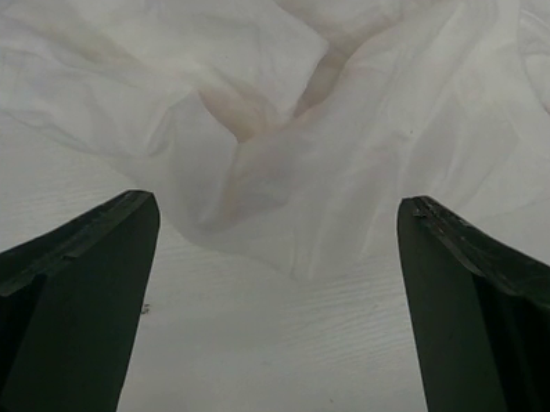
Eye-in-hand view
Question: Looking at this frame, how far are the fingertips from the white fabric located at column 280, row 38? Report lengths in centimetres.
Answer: 9.8 cm

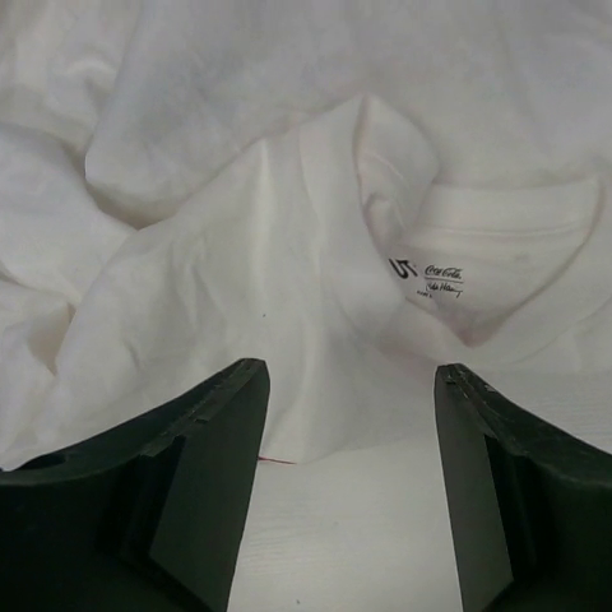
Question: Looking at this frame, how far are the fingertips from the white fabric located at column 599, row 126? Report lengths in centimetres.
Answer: 14.2 cm

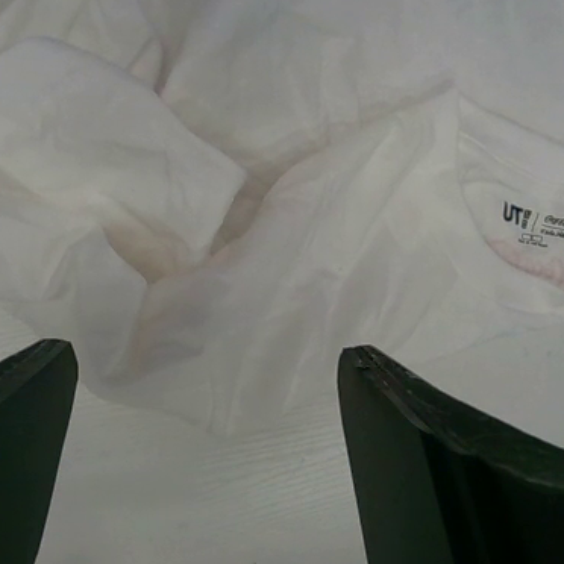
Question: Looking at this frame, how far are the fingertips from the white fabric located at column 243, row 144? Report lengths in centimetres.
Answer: 13.3 cm

